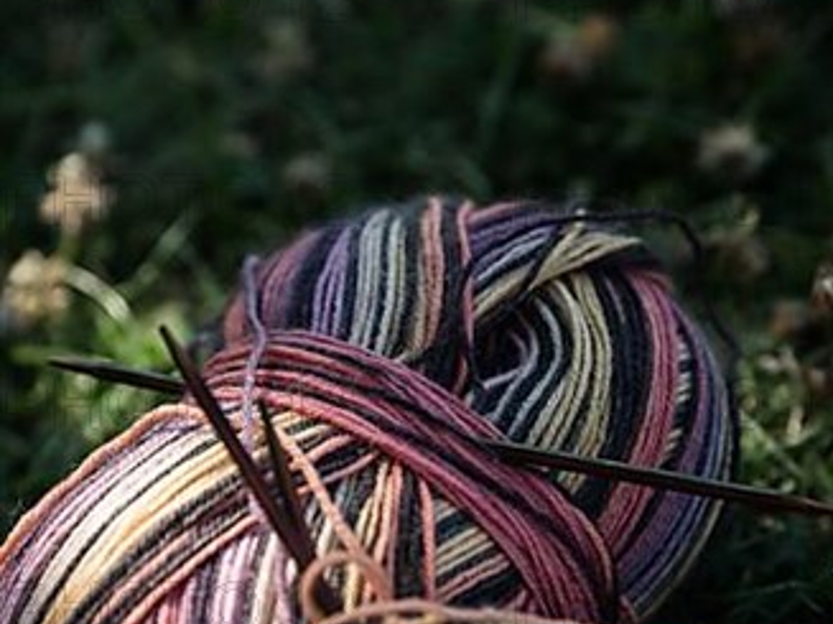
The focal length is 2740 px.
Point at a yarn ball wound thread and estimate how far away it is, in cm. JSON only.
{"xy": [531, 350], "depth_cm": 58.7}
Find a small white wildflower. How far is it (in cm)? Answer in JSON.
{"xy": [75, 194], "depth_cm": 76.5}
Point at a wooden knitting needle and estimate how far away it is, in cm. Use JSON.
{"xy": [538, 457], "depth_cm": 56.2}
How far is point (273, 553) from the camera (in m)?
0.534
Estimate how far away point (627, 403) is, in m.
0.584
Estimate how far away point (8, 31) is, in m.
0.865
